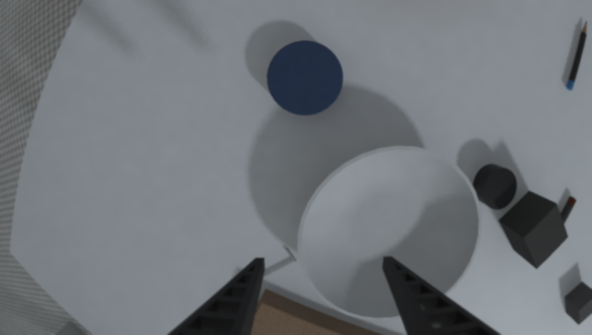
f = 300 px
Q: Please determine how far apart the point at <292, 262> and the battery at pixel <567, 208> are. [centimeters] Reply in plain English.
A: The vector from the point at <292, 262> to the battery at pixel <567, 208> has a length of 30.2 centimeters.
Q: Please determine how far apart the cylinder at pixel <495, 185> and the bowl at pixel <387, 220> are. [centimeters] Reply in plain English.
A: The vector from the cylinder at pixel <495, 185> to the bowl at pixel <387, 220> has a length of 10.2 centimeters.
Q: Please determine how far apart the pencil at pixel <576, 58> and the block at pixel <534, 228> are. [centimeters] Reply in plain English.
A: The vector from the pencil at pixel <576, 58> to the block at pixel <534, 228> has a length of 18.6 centimeters.
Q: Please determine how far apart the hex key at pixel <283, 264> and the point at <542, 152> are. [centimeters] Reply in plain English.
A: The vector from the hex key at pixel <283, 264> to the point at <542, 152> has a length of 28.0 centimeters.
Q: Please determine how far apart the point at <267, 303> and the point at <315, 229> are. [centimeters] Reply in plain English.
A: The vector from the point at <267, 303> to the point at <315, 229> has a length of 8.6 centimeters.
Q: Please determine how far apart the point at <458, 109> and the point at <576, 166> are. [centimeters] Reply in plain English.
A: The vector from the point at <458, 109> to the point at <576, 166> has a length of 17.2 centimeters.
